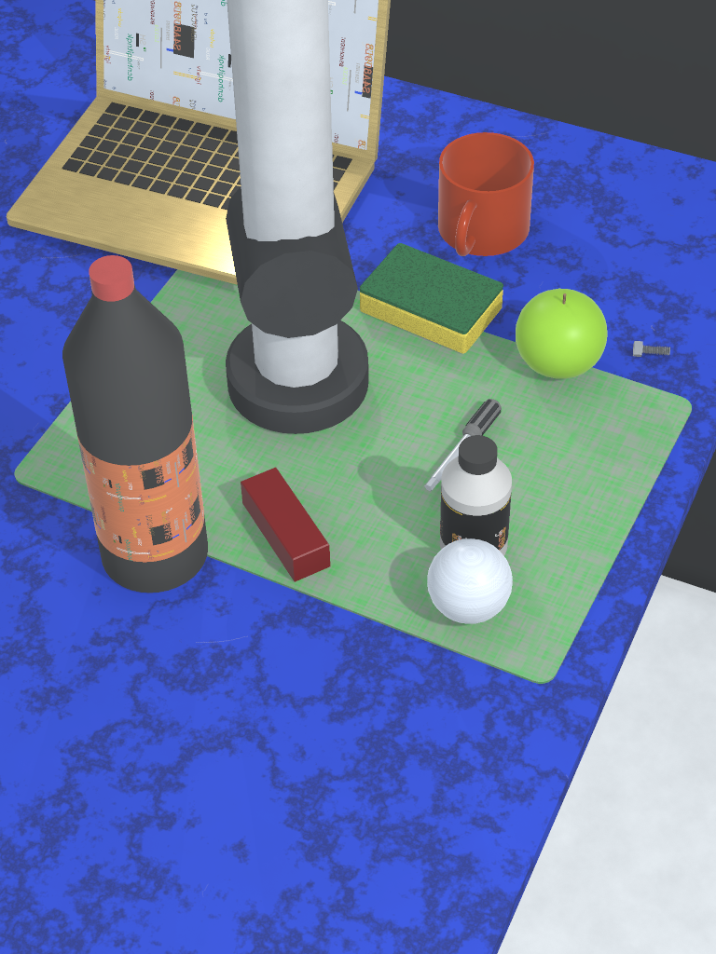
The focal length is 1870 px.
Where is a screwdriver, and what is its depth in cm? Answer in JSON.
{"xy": [470, 429], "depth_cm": 159.9}
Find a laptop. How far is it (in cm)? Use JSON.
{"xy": [182, 133], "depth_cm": 187.3}
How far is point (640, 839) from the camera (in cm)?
222.9
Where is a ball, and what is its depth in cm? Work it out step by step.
Position in the image: (469, 580)
Edge pixels: (440, 611), (499, 551)
Apparent size = √((499 − 440)² + (611 − 551)²) = 84 px
Physical size ≈ 6.5 cm
Depth = focal length × physical size / apparent size = 1870 × 6.5 / 84 = 144.7 cm
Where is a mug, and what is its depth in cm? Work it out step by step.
Position in the image: (485, 211)
Edge pixels: (483, 255), (487, 132)
Apparent size = √((487 − 483)² + (255 − 132)²) = 123 px
Physical size ≈ 11.7 cm
Depth = focal length × physical size / apparent size = 1870 × 11.7 / 123 = 177.9 cm
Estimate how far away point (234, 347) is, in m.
1.641
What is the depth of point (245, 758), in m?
1.408
